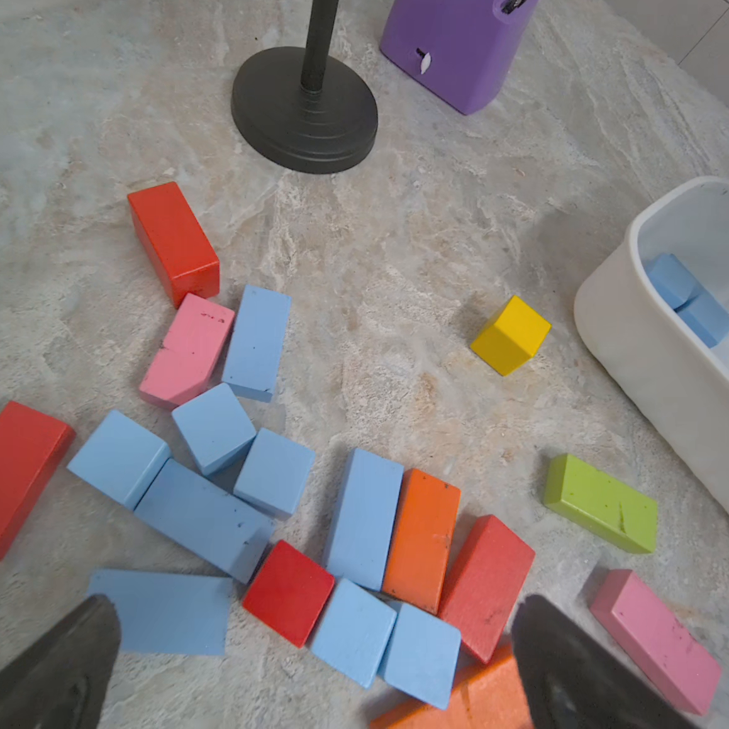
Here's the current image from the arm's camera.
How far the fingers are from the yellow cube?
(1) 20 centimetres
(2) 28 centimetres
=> (1)
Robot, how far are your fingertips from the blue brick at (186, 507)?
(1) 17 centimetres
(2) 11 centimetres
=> (2)
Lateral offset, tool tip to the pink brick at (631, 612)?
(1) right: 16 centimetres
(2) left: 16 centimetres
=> (1)
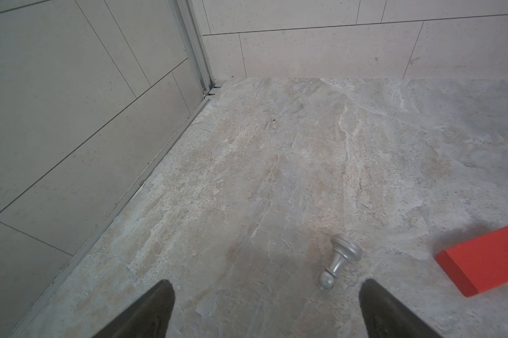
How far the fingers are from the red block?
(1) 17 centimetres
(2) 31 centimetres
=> (1)
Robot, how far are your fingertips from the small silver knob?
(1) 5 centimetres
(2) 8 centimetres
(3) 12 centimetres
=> (2)
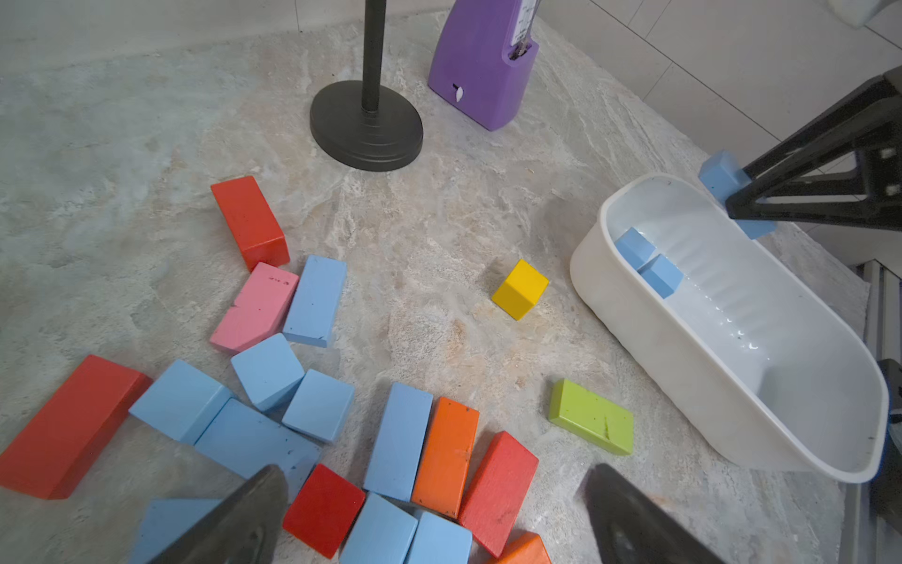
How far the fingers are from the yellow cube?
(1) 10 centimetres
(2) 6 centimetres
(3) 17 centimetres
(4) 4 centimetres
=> (3)
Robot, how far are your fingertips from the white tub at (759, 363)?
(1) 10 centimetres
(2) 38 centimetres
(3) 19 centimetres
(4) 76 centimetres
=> (2)
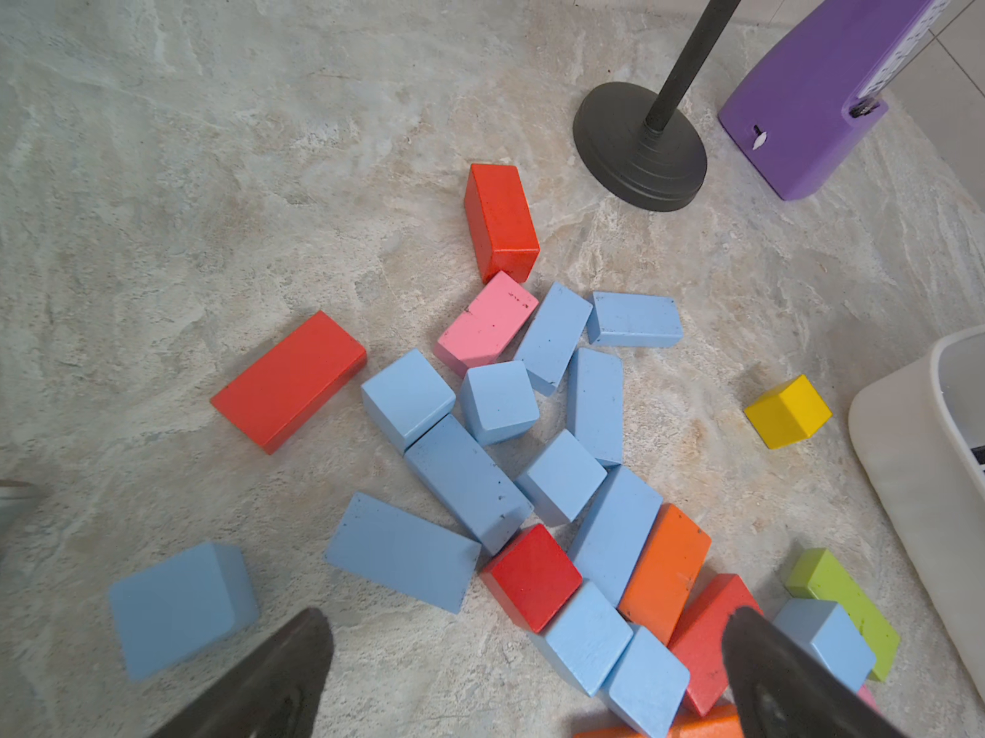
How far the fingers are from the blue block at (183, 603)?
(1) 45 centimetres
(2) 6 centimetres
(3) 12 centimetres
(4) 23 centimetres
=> (3)
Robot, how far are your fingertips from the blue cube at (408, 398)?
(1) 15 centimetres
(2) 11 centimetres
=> (2)
